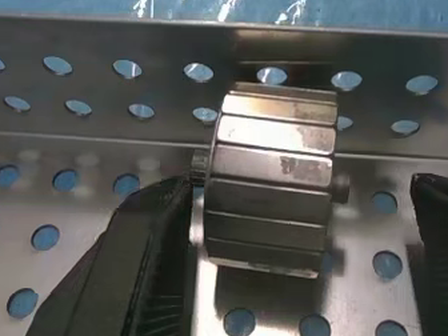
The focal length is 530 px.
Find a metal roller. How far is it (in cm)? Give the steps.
Pixel: (271, 176)
Edge pixels: (260, 270), (279, 86)
Size in pixels = √((279 - 260)² + (270 - 86)²) = 185 px
Physical size ≈ 3.4 cm
Depth = focal length · physical size / size in pixels = 530 · 3.4 / 185 = 9.7 cm
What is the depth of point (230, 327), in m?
0.101
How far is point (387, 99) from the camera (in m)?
0.108
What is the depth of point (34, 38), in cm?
10.2
